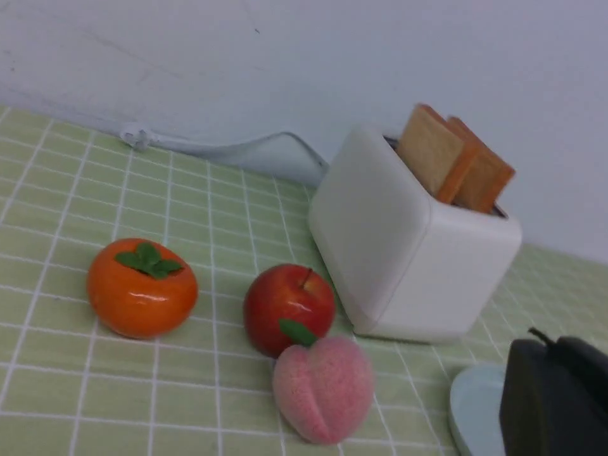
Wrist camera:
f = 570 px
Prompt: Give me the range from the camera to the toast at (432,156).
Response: I'd estimate 55.4 centimeters.

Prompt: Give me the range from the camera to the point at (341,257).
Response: I'd estimate 59.9 centimeters.

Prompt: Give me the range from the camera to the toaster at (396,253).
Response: I'd estimate 51.4 centimeters.

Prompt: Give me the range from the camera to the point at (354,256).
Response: I'd estimate 57.5 centimeters.

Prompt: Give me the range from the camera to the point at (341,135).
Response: I'd estimate 81.3 centimeters.

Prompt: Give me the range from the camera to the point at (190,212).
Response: I'd estimate 64.9 centimeters.

